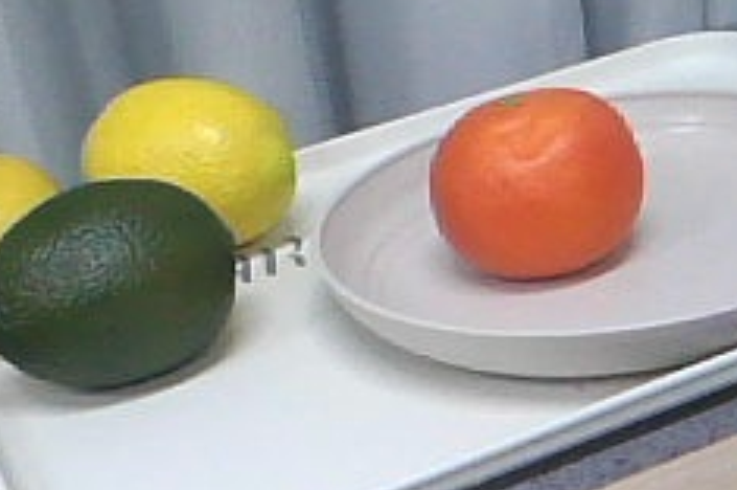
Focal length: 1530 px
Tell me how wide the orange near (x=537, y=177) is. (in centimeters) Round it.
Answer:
7 cm
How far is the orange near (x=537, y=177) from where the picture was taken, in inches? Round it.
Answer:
19 in
